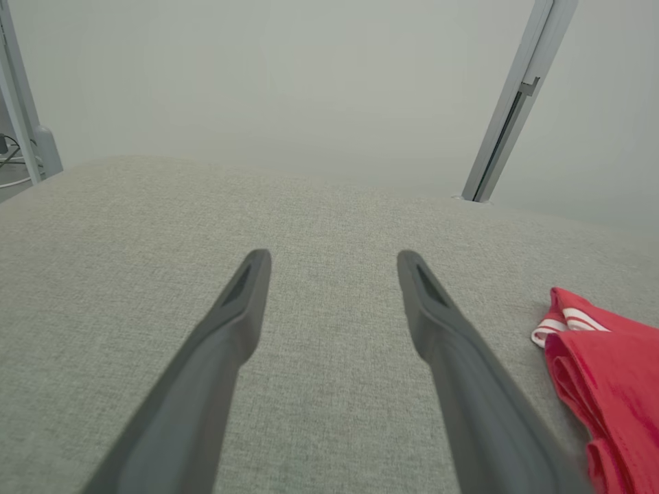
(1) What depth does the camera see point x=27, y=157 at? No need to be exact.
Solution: 869 mm
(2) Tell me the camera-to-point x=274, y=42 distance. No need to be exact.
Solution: 616 mm
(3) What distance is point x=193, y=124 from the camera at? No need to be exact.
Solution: 730 mm
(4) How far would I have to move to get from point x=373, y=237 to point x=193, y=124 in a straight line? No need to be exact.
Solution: 587 mm
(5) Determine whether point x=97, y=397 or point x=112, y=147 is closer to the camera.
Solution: point x=97, y=397
